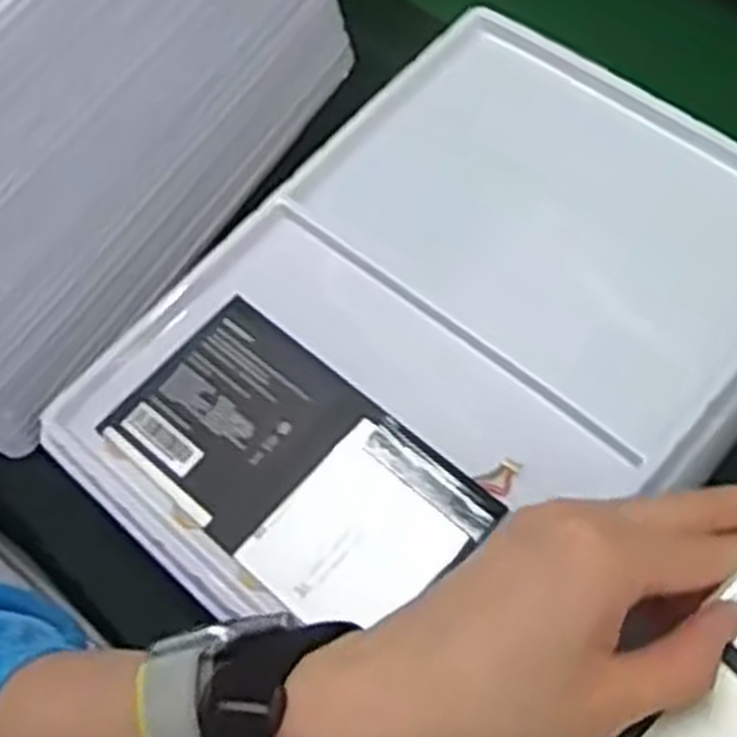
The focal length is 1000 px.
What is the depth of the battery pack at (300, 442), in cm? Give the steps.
Edges: (174, 353), (432, 582)
Physical size ~ 15.4 cm
Size in pixels = sqrt((432 - 174)**2 + (582 - 353)**2) = 345 px
Depth = focal length * physical size / size in pixels = 1000 * 15.4 / 345 = 44.6 cm
